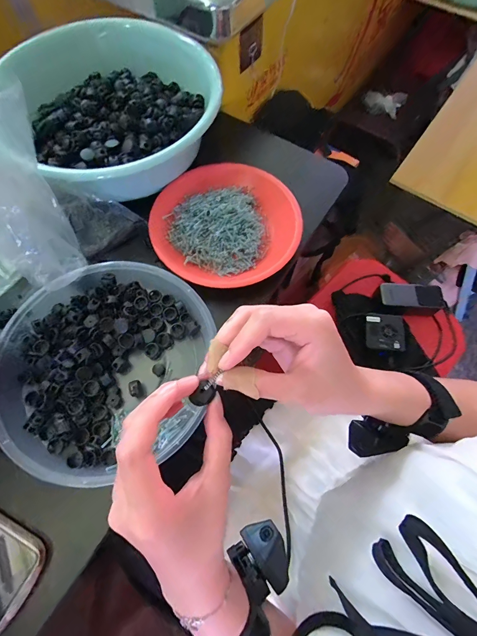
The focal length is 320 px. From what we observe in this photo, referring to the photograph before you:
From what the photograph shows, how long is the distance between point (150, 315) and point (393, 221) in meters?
1.244

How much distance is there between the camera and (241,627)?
0.227 metres

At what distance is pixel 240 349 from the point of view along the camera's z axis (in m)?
0.201

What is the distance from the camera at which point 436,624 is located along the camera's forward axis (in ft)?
0.580

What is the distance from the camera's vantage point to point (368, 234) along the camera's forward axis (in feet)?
4.637

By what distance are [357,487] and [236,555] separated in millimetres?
121

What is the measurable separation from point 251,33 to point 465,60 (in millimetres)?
1211

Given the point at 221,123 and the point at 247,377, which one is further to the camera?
the point at 221,123

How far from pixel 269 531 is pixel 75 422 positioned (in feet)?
0.711

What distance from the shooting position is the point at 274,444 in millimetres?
457

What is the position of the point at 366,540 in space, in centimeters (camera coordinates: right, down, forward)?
(9.6, 16.7, 23.7)

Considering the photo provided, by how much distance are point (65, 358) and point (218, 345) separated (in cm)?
21.7

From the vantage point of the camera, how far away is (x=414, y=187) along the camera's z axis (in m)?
1.139

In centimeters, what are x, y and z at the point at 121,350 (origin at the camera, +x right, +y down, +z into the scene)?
(-13.2, 3.7, 35.7)

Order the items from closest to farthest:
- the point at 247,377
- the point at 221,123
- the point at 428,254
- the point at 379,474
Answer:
the point at 247,377, the point at 379,474, the point at 221,123, the point at 428,254

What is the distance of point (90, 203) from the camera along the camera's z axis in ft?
1.373

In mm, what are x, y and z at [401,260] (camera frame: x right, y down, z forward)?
(732, -258, 1419)

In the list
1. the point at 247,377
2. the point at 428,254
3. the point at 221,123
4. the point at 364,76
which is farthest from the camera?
the point at 428,254

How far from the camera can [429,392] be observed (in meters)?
0.292

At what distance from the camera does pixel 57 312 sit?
0.371 meters

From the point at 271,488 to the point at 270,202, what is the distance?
0.401m

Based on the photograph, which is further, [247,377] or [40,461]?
[40,461]

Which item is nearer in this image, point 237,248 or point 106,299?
point 106,299
